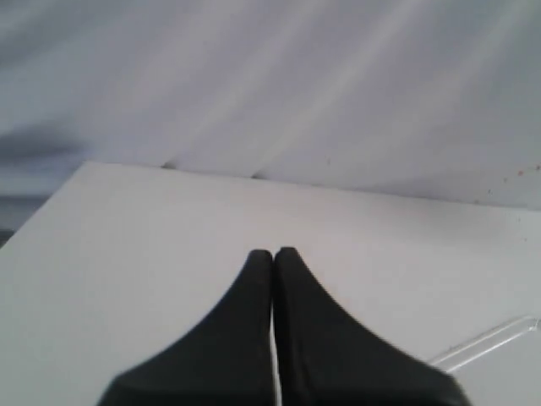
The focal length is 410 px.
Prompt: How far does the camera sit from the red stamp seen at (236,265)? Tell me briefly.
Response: I can't see the red stamp here.

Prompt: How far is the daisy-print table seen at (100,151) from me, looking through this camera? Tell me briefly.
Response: This image doesn't seem to have a daisy-print table in it.

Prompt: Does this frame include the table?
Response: Yes.

